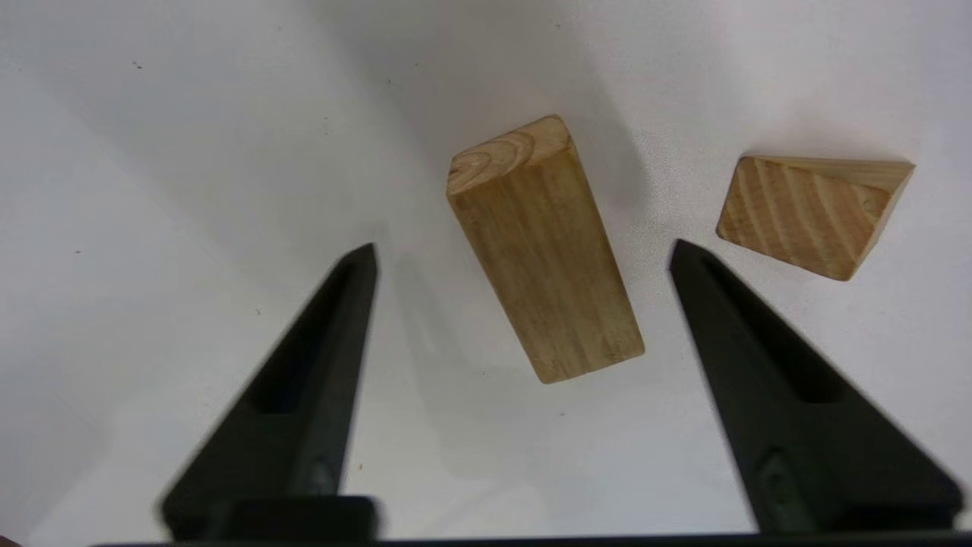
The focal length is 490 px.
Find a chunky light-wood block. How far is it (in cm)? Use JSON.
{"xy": [518, 191], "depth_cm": 10.3}
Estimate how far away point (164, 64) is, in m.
0.12
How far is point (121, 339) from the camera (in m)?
0.16
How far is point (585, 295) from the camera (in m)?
0.12
